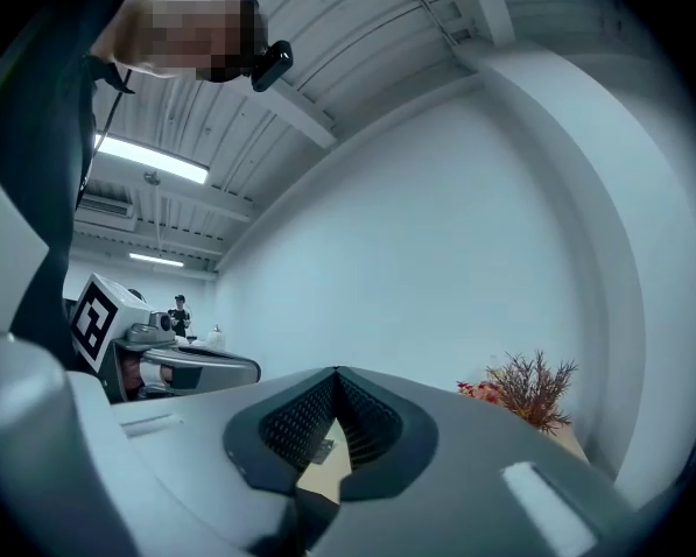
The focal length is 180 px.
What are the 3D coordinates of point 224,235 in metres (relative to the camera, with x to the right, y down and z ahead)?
(-2.515, -0.882, 3.074)

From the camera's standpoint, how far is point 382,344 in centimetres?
96.1

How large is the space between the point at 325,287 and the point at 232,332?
7.659 feet

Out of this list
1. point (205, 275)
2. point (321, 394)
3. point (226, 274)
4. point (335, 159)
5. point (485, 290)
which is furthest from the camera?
point (205, 275)

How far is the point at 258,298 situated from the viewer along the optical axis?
2016 mm

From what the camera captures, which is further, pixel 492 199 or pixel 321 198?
pixel 321 198

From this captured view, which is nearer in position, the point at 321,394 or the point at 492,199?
the point at 321,394

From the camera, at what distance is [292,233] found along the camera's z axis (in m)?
1.703

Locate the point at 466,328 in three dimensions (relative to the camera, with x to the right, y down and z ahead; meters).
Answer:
(0.547, 0.225, 0.706)

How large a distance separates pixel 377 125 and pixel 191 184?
220.6 cm

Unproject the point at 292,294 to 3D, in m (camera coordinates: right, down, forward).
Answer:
(-0.521, 0.146, 1.579)

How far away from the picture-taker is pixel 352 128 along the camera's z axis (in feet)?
3.951

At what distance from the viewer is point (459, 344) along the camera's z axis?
2.333ft

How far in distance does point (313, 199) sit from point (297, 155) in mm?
674

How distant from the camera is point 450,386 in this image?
27.34 inches

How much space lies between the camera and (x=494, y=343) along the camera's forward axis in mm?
614

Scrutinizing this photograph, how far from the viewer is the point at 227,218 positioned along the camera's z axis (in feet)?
8.471

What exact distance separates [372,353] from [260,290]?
5.258 ft

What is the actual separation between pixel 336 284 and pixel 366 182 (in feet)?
2.564

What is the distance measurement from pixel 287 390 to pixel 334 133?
6.180ft

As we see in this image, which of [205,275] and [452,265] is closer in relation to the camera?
[452,265]

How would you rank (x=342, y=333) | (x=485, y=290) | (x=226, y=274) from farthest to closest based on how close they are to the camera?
(x=226, y=274) > (x=342, y=333) > (x=485, y=290)

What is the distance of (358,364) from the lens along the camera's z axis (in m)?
1.038
